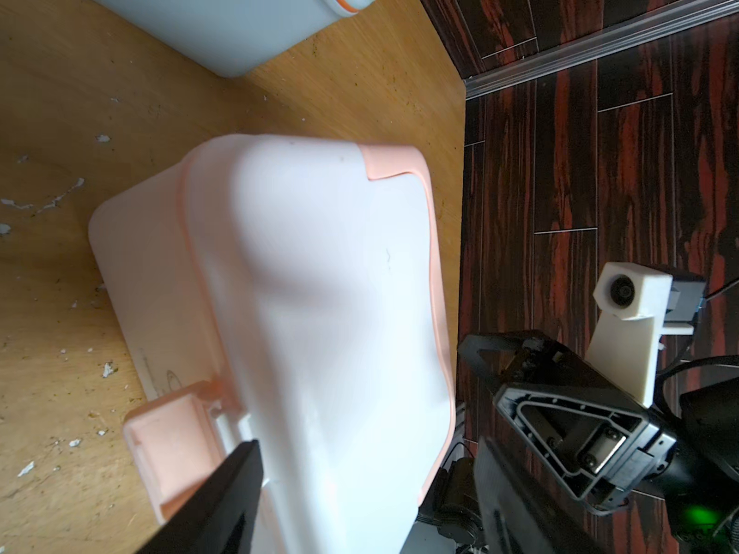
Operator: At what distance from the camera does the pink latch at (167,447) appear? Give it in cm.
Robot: 11.5 cm or so.
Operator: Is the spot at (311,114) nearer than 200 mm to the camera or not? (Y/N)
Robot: N.
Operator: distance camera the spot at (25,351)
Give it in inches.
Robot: That's 6.2 in.
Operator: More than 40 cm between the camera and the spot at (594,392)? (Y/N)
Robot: N.
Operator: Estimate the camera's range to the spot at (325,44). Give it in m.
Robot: It's about 0.349 m away.
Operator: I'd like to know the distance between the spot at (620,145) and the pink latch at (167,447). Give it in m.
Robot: They're about 0.811 m apart.
